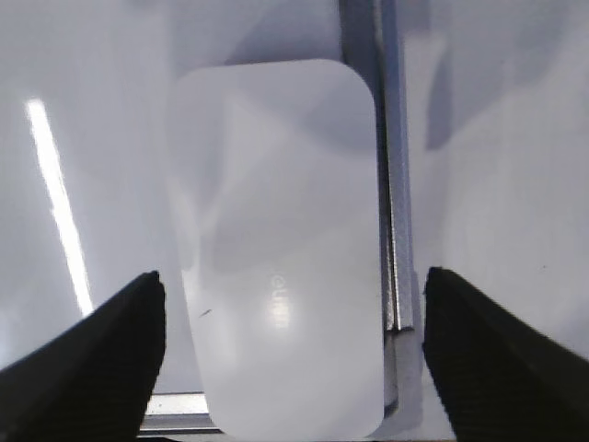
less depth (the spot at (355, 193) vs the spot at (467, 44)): the spot at (355, 193)
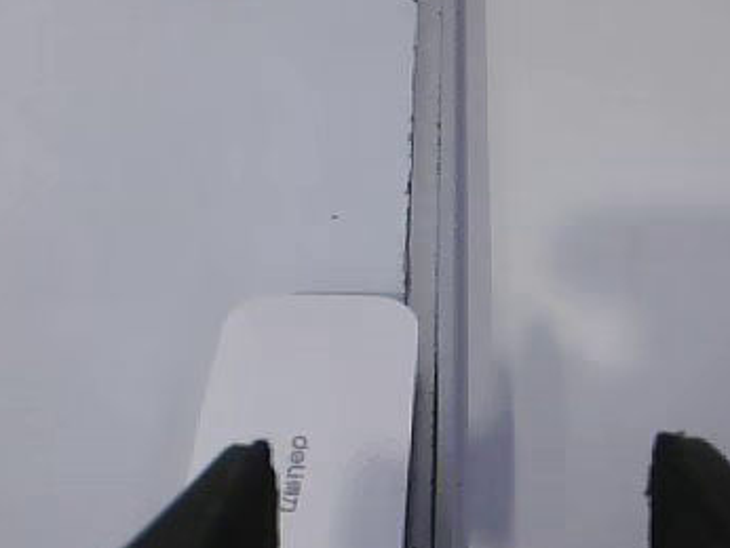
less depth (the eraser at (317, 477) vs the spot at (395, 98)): the eraser at (317, 477)
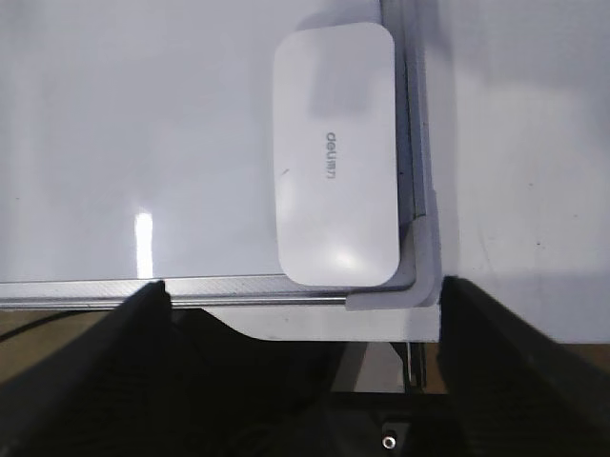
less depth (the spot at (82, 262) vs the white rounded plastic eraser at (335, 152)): the white rounded plastic eraser at (335, 152)
